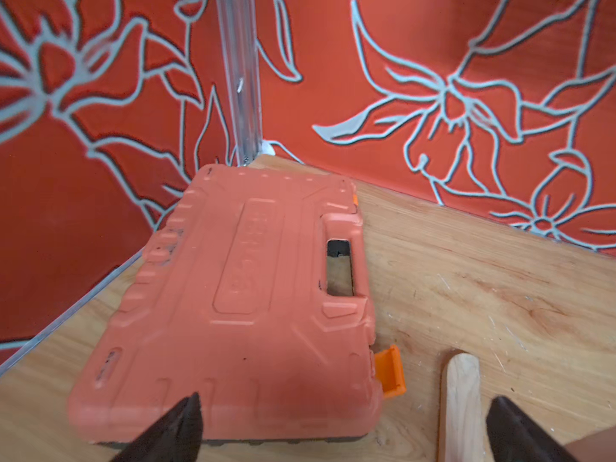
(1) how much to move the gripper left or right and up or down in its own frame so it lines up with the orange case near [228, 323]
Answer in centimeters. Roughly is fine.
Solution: left 8 and down 5
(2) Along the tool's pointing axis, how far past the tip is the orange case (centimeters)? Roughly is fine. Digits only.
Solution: 10
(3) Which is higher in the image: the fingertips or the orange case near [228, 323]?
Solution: the orange case near [228, 323]
